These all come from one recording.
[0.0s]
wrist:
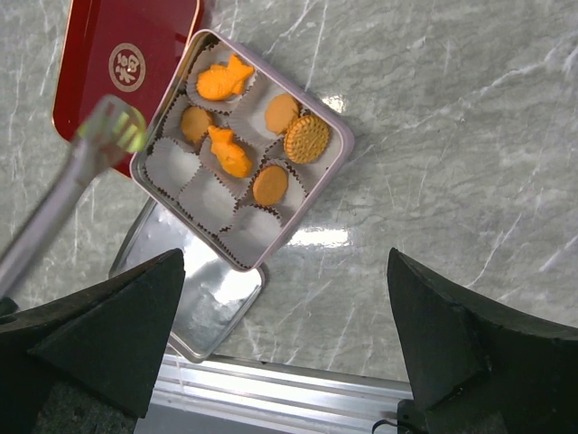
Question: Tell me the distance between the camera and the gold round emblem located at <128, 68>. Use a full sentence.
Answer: From where the picture was taken, the gold round emblem located at <128, 68> is about 42.8 cm away.

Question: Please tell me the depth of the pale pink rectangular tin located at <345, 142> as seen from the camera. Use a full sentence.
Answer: The depth of the pale pink rectangular tin located at <345, 142> is 31.9 cm.

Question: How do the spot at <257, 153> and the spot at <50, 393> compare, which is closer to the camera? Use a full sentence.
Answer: When the spot at <257, 153> and the spot at <50, 393> are compared by distance to the camera, the closer is the spot at <50, 393>.

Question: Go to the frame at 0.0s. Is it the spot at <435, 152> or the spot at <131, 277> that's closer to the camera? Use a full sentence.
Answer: Comparing the spot at <435, 152> with the spot at <131, 277>, the nearer to the camera is the spot at <131, 277>.

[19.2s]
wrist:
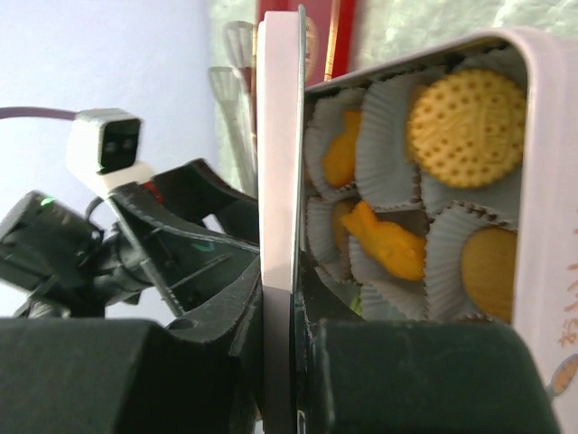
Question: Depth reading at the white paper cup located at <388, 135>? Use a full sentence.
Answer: The camera is separated from the white paper cup located at <388, 135> by 19.5 cm.

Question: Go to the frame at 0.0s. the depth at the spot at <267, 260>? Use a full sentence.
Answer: Measured from the camera, the spot at <267, 260> is 42.6 cm away.

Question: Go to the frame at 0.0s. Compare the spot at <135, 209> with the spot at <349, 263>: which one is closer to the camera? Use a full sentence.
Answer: Comparing how far the spot at <135, 209> and the spot at <349, 263> are from the camera, the nearer is the spot at <349, 263>.

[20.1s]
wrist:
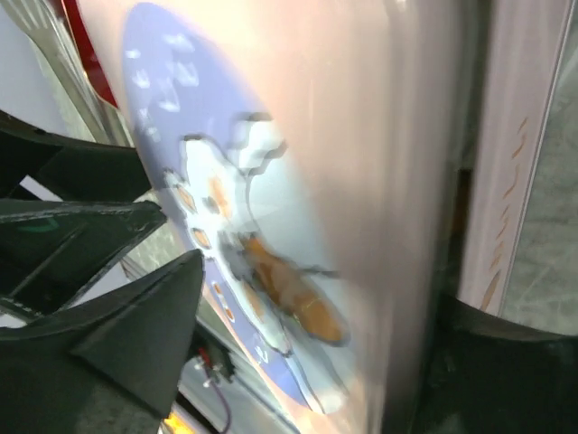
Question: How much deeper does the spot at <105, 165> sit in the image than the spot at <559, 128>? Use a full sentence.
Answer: The spot at <105, 165> is more remote from the camera than the spot at <559, 128> by 10.3 cm.

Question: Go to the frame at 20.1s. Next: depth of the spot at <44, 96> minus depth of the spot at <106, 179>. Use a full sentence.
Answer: The additional distance from the camera to the spot at <44, 96>, beyond the spot at <106, 179>, is 35.7 cm.

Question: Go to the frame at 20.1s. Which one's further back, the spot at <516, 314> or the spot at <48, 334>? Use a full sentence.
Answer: Ranking the spot at <516, 314> and the spot at <48, 334> by depth, the farther comes out as the spot at <516, 314>.

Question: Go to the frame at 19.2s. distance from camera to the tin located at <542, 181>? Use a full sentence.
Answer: The tin located at <542, 181> is at a depth of 9.4 cm.

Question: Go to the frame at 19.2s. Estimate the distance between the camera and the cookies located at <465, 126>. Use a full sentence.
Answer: Seen from the camera, the cookies located at <465, 126> lie at a depth of 14.8 cm.

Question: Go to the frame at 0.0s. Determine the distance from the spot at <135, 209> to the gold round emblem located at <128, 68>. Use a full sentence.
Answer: Going straight from the spot at <135, 209> to the gold round emblem located at <128, 68> covers 17.7 cm.

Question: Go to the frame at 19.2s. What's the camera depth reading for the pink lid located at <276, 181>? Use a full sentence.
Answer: Seen from the camera, the pink lid located at <276, 181> lies at a depth of 9.5 cm.

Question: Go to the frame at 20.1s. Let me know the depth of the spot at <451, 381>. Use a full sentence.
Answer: The distance between the camera and the spot at <451, 381> comes out to 6.7 cm.

